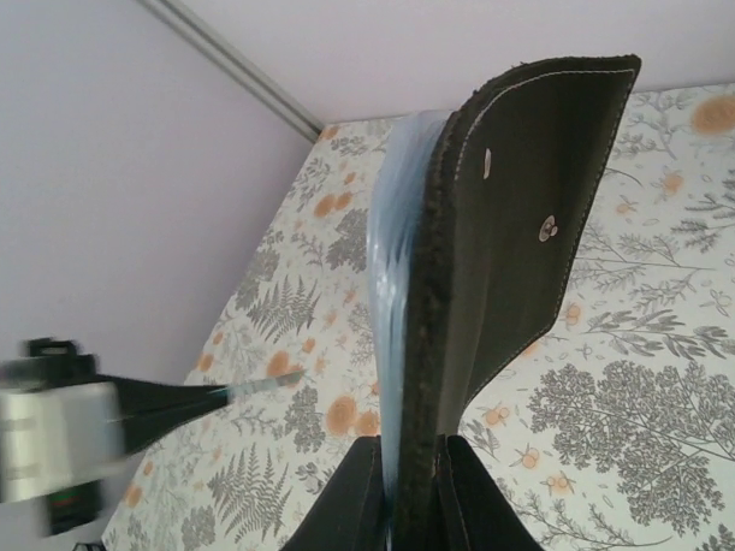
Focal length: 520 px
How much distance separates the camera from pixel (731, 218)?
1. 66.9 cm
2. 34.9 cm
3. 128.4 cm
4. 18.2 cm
2
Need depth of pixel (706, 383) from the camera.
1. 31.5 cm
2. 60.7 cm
1
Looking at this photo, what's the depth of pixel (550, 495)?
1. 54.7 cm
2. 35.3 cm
2
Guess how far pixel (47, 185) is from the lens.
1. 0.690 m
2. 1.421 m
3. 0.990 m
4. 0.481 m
1
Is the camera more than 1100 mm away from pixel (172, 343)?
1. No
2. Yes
1
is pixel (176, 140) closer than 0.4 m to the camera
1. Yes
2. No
2
